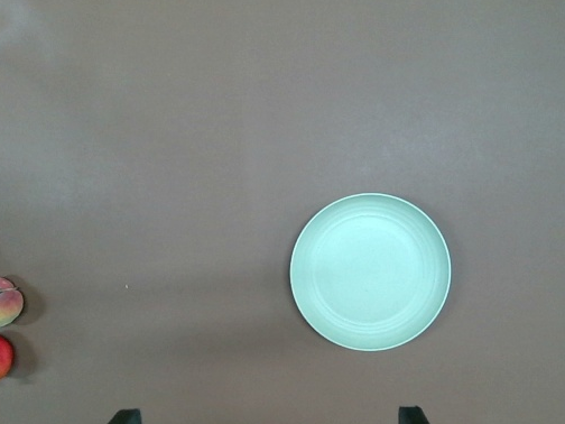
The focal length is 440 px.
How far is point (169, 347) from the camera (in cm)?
67.9
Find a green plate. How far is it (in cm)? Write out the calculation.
Pixel: (370, 267)
Edges: (290, 272), (450, 272)
Span in pixels = 450 - 290 = 160 px
True span ~ 22.6 cm
Depth = focal length * true span / span in pixels = 440 * 22.6 / 160 = 62.1 cm
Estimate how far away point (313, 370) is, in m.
0.66
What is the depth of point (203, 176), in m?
0.64
